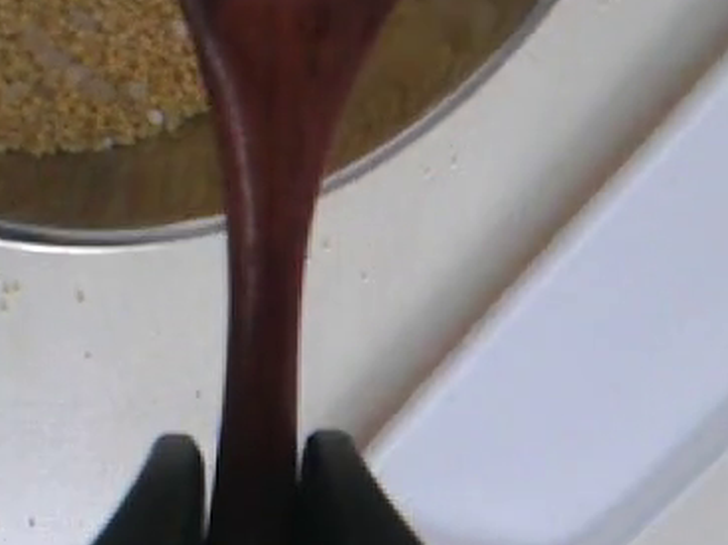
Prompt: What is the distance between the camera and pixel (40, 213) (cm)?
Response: Approximately 13.1 centimeters.

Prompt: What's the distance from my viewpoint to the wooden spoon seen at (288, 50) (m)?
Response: The depth is 0.098 meters.

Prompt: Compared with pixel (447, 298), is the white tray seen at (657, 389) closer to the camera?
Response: No

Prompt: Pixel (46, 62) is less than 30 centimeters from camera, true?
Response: Yes

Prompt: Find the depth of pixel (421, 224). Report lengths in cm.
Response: Roughly 27.0 centimeters from the viewpoint.

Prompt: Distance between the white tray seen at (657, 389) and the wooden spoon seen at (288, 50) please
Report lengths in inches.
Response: Close to 12.8 inches.

